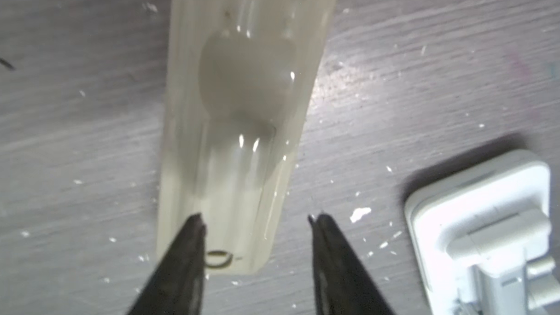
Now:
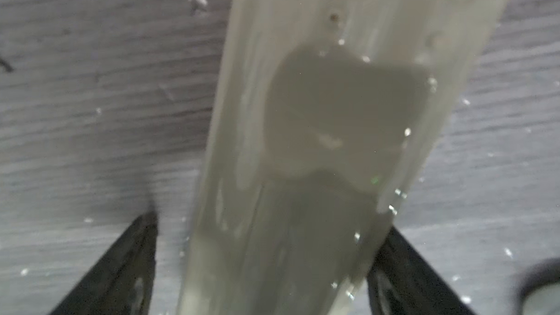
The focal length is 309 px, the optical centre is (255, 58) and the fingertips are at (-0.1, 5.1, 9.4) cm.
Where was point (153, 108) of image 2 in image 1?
[124, 87]
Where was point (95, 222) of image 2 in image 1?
[83, 183]
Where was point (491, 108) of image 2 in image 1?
[358, 66]
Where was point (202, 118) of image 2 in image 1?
[160, 91]
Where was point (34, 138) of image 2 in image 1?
[32, 119]
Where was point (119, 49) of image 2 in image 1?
[95, 46]
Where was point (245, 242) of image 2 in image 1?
[194, 168]
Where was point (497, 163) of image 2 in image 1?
[368, 104]
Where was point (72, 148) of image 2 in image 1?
[63, 125]
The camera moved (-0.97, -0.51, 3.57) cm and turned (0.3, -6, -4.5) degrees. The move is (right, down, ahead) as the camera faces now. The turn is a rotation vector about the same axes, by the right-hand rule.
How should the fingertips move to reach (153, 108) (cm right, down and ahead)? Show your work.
Same point in image 1: (124, 87)
Lens distortion: small
Without the rotation = (124, 87) rotated by (-0.3, 6, 4.5) degrees = (159, 79)
Disparity in y = 79 - 108 = -29 px
Pixels from centre = 79 - 58 = 21 px
Depth = (focal length * move down - pixels from centre * move ahead) / disparity = (309 * (-0.51) - 21 * 3.57) / (-29) = (-157.59 - 74.97) / (-29) = -232.56 / (-29) = 8.0 cm
Right of the camera = (x - centre x) * depth / focal length = (153 - 255) * 8.0 / 309 = -2.6 cm
Down from the camera = (y - centre y) * depth / focal length = (108 - 58) * 8.0 / 309 = 1.3 cm
Offset = (right, down, depth) - fingertips = (-2.6, 1.3, 8.0) - (-0.1, 5.1, 9.4) = (-2.5, -3.8, -1.4) cm
Is that point where the fingertips would close? no
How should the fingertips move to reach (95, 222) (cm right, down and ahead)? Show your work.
Same point in image 1: (83, 183)
Lens distortion: small
Without the rotation = (83, 183) rotated by (-0.3, 6, 4.5) degrees = (114, 166)
Disparity in y = 166 - 222 = -56 px
Pixels from centre = 166 - 58 = 108 px
Depth = (focal length * move down - pixels from centre * move ahead) / disparity = (309 * (-0.51) - 108 * 3.57) / (-56) = (-157.59 - 385.56) / (-56) = -543.15 / (-56) = 9.7 cm
Right of the camera ~ -5.1 cm
Down from the camera ~ 4.8 cm
Offset = (right, down, depth) - fingertips = (-5.1, 4.8, 9.7) - (-0.1, 5.1, 9.4) = (-5.0, -0.3, 0.3) cm
Is that point where the fingertips would close? maybe
